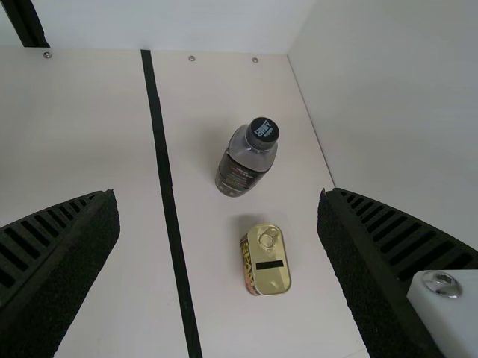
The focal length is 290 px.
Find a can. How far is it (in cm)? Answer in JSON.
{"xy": [266, 268], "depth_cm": 41.8}
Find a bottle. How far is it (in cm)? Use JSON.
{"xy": [249, 154], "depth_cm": 38.3}
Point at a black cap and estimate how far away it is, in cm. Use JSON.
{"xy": [263, 130], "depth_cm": 36.4}
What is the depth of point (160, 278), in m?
0.417
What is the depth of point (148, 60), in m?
0.565
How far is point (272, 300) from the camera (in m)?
0.448
